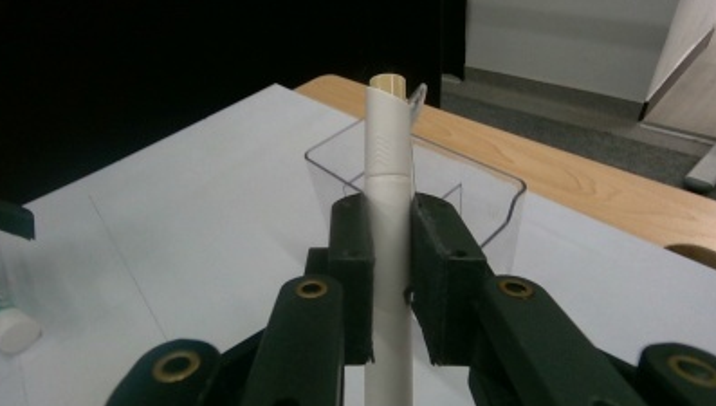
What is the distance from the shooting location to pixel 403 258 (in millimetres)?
93

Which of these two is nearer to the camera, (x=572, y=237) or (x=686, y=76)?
(x=572, y=237)

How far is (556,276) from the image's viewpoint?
27.7 centimetres

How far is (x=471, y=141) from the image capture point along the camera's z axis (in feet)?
1.487

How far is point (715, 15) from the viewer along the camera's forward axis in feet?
5.335

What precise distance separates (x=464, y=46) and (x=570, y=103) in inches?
20.92

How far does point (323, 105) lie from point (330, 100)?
0.189ft

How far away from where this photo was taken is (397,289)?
0.091 m

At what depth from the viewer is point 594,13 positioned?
1.352 m

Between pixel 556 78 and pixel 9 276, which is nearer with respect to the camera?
pixel 9 276

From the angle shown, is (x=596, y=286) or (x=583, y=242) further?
(x=583, y=242)

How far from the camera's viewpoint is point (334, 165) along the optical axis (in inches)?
10.88

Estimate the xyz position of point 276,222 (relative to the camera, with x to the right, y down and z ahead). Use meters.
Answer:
(-0.076, 0.019, 0.367)

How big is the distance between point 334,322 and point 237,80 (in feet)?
3.062

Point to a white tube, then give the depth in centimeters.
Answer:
(388, 251), 9.3 centimeters

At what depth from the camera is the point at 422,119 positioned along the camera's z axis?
503 mm

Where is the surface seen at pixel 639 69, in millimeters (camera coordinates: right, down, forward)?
(967, -459, 1347)

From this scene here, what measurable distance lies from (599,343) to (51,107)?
33.43 inches
